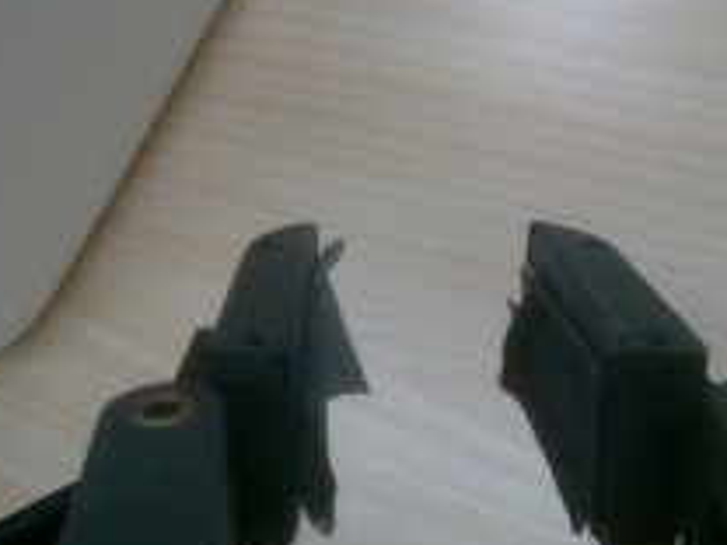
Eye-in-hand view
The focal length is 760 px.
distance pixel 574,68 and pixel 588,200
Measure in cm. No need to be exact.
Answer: 5 cm
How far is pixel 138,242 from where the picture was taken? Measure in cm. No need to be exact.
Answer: 24 cm
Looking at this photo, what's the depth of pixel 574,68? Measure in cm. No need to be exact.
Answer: 25 cm
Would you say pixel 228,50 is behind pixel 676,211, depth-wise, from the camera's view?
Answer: yes
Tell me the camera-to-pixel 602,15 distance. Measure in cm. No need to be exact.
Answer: 26 cm
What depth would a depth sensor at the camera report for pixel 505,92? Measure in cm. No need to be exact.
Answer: 25 cm
